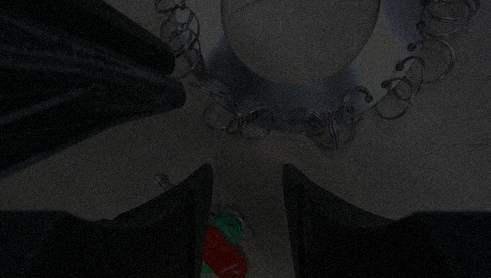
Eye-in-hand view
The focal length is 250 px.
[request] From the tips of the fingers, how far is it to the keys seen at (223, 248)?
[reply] About 5.5 cm.
